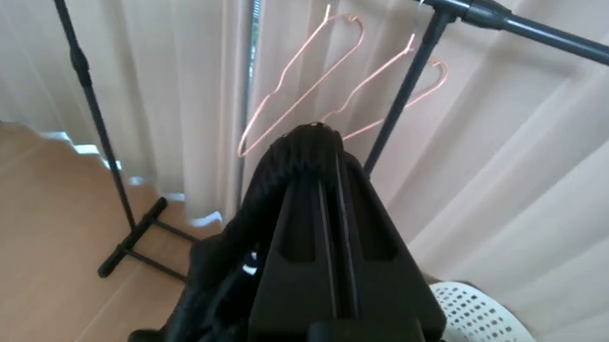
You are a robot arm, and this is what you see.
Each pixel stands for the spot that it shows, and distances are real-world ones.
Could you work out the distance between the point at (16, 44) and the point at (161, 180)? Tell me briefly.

2.4 feet or so.

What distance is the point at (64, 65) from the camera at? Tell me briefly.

Looks like 4.0 feet.

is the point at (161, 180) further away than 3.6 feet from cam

yes

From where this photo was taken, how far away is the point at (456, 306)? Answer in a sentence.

The point at (456, 306) sits about 4.2 feet away.

